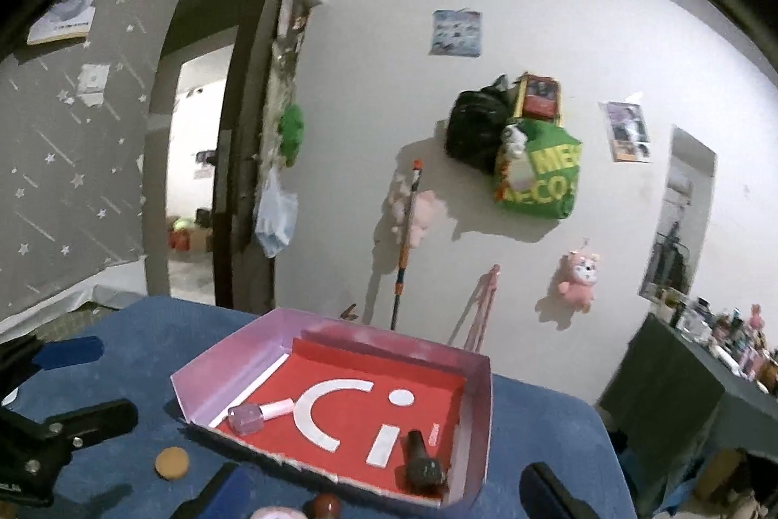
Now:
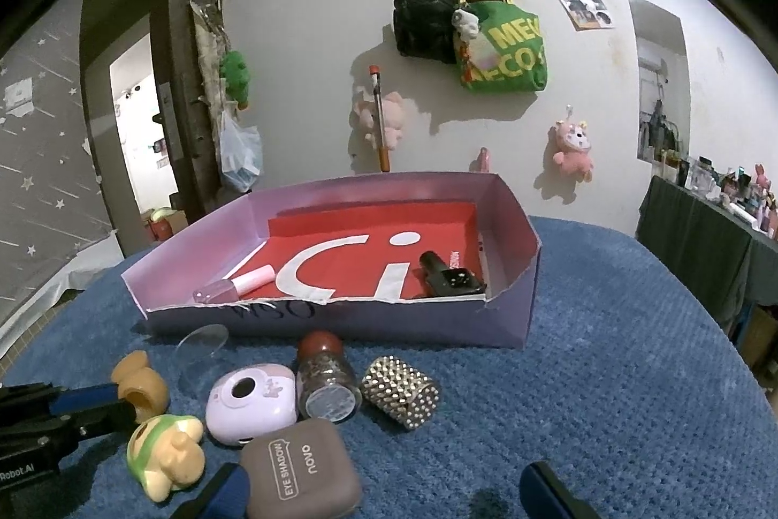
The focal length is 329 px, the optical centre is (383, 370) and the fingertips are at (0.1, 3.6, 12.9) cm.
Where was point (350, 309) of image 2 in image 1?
[352, 488]
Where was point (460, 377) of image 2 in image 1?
out of view
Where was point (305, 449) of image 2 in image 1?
out of view
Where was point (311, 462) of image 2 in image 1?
out of view
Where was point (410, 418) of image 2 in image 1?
out of view
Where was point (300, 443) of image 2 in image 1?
out of view
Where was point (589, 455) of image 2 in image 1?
out of view
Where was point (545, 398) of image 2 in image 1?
out of view
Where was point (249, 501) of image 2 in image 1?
out of view
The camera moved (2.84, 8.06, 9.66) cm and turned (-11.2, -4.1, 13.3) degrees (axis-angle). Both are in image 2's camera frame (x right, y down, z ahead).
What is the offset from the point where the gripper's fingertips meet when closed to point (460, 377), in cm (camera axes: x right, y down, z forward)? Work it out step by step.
Match in image 1: out of view, so can't triangulate
Depth ≈ 17.7 cm
Right of the camera ≈ 4.3 cm
Down from the camera ≈ 0.4 cm
Offset = (right, down, depth) - fingertips = (4.3, 0.4, 17.7) - (0.1, 3.6, 12.9) = (4.2, -3.2, 4.8) cm
Between the fingers? no
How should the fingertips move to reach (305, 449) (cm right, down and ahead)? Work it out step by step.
Match in image 1: out of view, so can't triangulate
Depth ≈ 13.1 cm
Right of the camera = (x - centre x) × depth / focal length = (305 - 383) × 13.1 / 329 = -3.1 cm
Down from the camera = (y - centre y) × depth / focal length = (449 - 370) × 13.1 / 329 = 3.1 cm
Offset = (right, down, depth) - fingertips = (-3.1, 3.1, 13.1) - (0.1, 3.6, 12.9) = (-3.2, -0.5, 0.2) cm
Between the fingers? maybe
